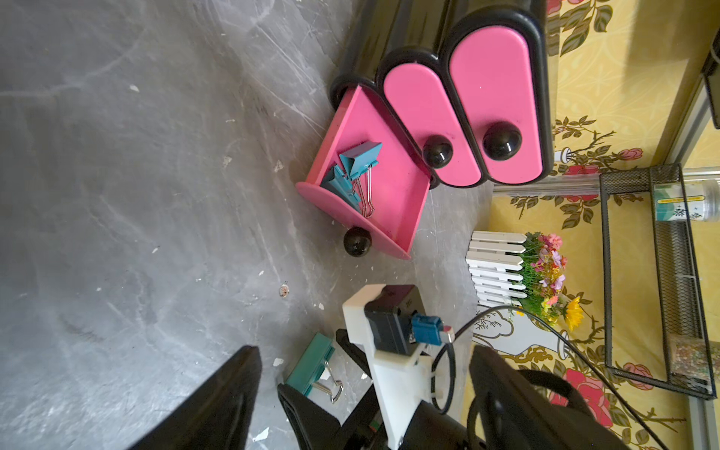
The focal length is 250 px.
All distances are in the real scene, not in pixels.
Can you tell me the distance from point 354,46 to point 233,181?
167 mm

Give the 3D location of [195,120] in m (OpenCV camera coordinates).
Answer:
(-0.114, -0.063, 0.172)

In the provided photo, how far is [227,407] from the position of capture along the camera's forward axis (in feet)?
0.270

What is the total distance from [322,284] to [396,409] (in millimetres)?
131

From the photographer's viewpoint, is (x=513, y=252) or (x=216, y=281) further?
(x=513, y=252)

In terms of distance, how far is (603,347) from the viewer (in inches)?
23.06

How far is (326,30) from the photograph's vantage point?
0.262 meters

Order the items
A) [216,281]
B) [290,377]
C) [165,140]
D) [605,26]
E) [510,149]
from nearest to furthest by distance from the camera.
[165,140], [216,281], [510,149], [290,377], [605,26]

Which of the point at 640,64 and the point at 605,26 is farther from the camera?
the point at 640,64

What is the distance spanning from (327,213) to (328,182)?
36 mm

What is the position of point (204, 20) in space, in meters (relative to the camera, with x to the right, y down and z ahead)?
(-0.110, -0.129, 0.175)

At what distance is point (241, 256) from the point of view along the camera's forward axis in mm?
198

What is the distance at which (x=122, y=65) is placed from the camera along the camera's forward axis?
14.4 cm

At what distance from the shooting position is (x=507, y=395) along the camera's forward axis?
2.74 inches

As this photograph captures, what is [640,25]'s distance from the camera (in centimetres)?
42.2

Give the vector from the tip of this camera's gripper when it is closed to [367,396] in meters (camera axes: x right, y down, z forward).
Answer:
(0.005, 0.071, 0.087)

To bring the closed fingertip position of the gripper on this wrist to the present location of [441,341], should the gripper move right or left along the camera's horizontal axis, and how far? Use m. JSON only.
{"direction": "right", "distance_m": 0.050}

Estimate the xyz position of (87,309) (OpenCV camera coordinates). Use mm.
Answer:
(-148, 46, 135)

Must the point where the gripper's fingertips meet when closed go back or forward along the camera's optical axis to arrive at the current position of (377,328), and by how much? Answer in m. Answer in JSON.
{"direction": "forward", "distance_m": 0.057}

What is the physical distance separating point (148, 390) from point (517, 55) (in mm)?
310

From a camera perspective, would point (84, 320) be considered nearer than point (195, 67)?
Yes

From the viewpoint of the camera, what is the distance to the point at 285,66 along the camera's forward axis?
22.6 centimetres

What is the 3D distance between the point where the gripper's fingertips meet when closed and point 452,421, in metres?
0.132

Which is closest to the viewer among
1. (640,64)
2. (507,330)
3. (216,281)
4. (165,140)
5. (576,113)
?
(165,140)

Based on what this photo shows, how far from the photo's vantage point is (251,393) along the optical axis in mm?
98

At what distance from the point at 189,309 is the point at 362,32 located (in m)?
0.273

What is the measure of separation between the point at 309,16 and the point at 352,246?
21.6 centimetres
